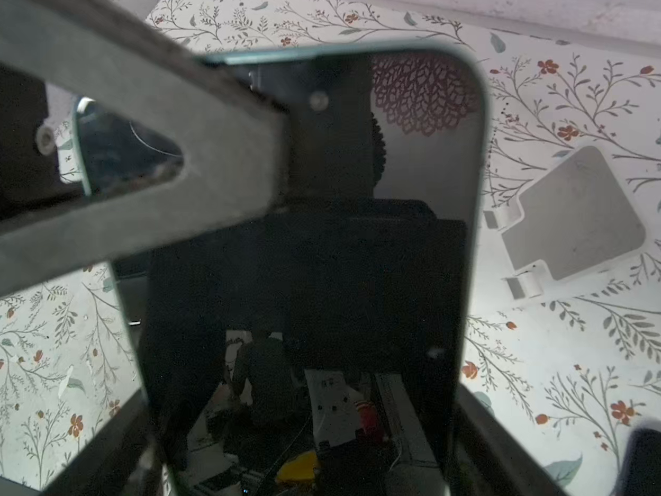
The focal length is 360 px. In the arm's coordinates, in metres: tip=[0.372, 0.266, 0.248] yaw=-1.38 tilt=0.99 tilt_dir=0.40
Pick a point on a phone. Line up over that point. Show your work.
Phone: at (291, 448)
Spot straight below the gripper: (300, 401)
Offset right in the picture ≈ -0.002 m
Offset up in the picture ≈ -0.010 m
Picture right, in the arm's axes = (cos(yaw), sin(yaw)) = (cos(-1.38), sin(-1.38)) = (0.190, -0.982)
Picture up, in the arm's axes = (-sin(yaw), cos(yaw)) = (0.982, 0.190)
Move = offset right · picture right + offset up · picture up = -0.002 · (0.190, -0.982) + (-0.010) · (0.982, 0.190) = (-0.010, 0.000) m
Target = tip + move = (0.372, 0.266) + (-0.010, 0.000) = (0.362, 0.266) m
Length of the move = √((-0.010)² + 0.000²) = 0.010 m
Lined up already (within 0.02 m)? 0.010 < 0.02, so yes
